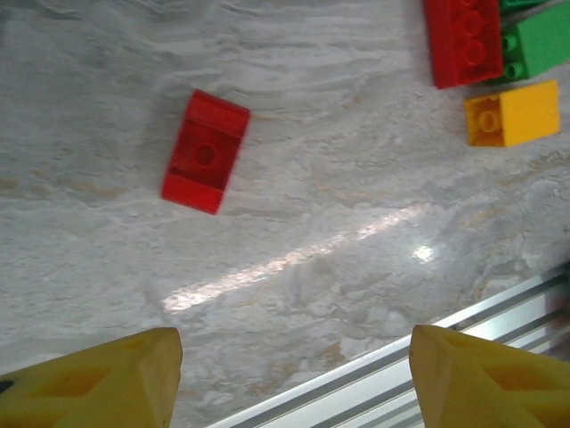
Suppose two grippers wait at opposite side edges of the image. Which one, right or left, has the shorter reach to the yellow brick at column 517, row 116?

Right.

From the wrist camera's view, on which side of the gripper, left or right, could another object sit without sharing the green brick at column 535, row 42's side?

Left.

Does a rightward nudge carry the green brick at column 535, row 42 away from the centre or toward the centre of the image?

Away from the centre.

